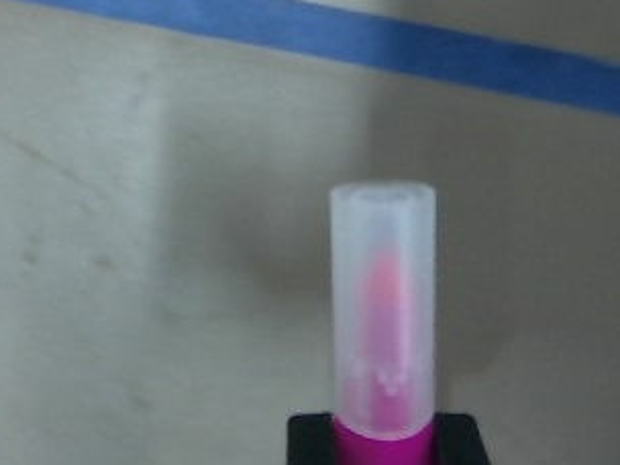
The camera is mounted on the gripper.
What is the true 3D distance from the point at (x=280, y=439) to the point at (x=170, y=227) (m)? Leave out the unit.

0.051

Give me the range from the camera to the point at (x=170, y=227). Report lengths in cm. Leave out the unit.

19.0

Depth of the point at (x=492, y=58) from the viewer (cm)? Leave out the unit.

17.9

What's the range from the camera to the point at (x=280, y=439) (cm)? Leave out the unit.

20.3

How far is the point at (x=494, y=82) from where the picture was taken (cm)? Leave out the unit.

18.0

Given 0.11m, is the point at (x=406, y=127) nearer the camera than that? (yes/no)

no

